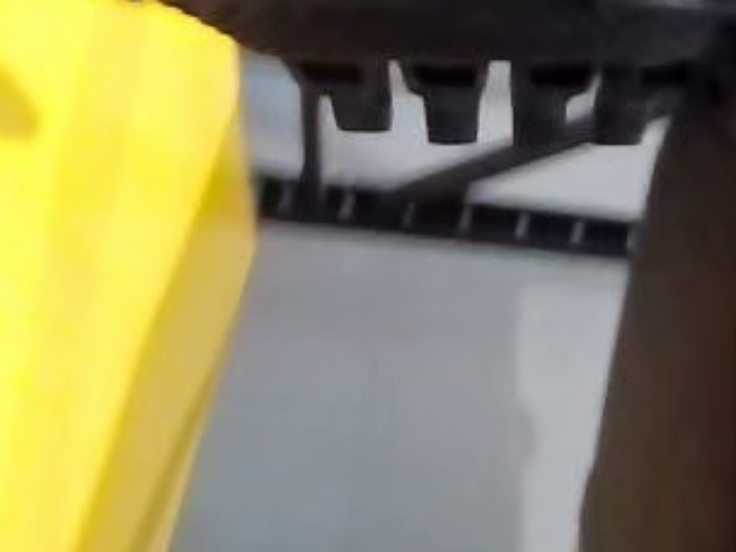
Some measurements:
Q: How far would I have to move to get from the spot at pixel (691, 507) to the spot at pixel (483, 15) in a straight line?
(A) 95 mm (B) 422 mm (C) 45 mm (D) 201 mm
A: (C) 45 mm
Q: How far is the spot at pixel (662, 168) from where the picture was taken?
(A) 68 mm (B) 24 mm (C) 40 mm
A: (A) 68 mm
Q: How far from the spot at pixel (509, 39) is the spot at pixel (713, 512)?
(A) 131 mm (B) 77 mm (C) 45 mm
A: (C) 45 mm
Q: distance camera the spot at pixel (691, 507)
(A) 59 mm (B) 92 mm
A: (A) 59 mm
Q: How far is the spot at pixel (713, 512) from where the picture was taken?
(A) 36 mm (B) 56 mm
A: (B) 56 mm
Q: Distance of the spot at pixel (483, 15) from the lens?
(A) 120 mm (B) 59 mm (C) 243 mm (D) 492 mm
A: (B) 59 mm
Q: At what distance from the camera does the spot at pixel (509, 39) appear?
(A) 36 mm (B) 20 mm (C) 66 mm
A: (C) 66 mm
